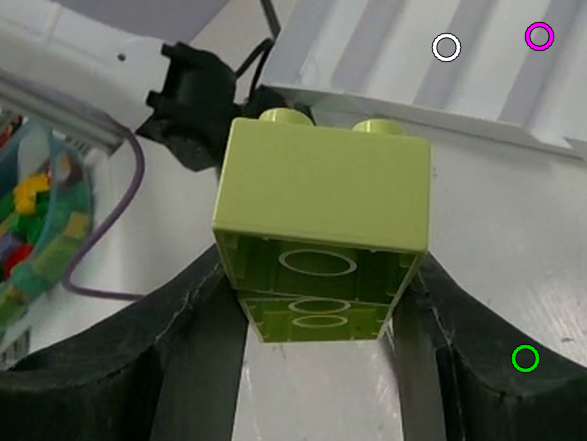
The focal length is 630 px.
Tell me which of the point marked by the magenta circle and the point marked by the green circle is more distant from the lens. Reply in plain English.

Out of the point marked by the magenta circle and the point marked by the green circle, the one further from the camera is the point marked by the magenta circle.

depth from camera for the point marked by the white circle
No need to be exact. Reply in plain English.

From where the picture was taken, the point marked by the white circle is about 475 mm away.

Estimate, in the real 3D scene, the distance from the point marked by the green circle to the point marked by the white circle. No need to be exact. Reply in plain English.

A string stretched from the point marked by the green circle to the point marked by the white circle would measure 438 mm.

